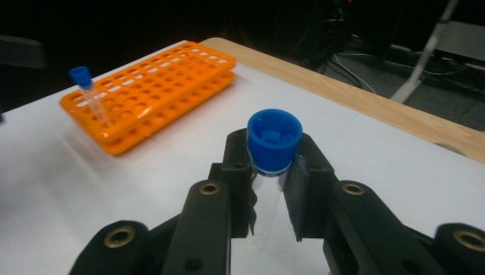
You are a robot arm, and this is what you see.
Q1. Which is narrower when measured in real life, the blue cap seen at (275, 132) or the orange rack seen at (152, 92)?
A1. The blue cap.

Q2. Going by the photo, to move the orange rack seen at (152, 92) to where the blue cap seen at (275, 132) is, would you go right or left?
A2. Right.

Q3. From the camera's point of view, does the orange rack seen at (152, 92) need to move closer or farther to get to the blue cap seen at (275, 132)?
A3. Closer.

